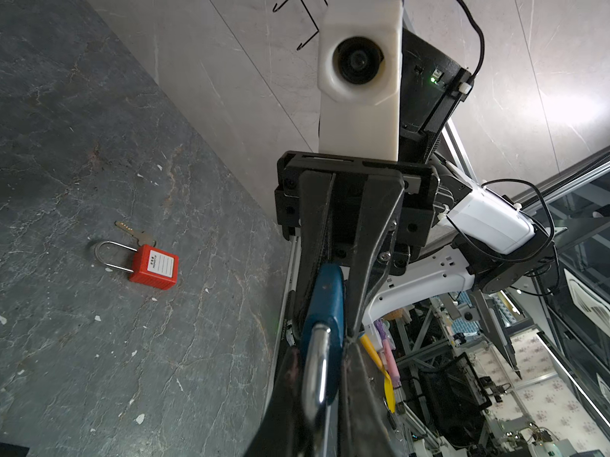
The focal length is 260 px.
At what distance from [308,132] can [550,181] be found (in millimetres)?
652

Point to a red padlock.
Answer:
[153,264]

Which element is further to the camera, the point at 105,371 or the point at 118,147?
the point at 118,147

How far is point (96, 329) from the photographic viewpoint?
0.857ft

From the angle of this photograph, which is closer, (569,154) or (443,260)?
(443,260)

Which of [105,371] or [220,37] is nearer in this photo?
[105,371]

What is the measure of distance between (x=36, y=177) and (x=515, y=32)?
0.823m

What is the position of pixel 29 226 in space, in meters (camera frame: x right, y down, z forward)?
(-0.256, -0.002, 0.258)

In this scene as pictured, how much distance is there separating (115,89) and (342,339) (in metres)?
0.536

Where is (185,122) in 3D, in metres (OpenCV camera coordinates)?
(-0.254, -0.214, 0.560)

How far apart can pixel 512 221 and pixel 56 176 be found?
0.547 metres

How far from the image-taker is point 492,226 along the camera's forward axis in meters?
0.318

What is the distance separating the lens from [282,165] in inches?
6.45

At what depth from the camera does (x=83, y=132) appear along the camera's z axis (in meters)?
0.349

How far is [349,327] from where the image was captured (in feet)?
0.325

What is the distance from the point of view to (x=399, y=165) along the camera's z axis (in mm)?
150

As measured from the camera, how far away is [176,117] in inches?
21.33

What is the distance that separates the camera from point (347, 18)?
3.65 inches
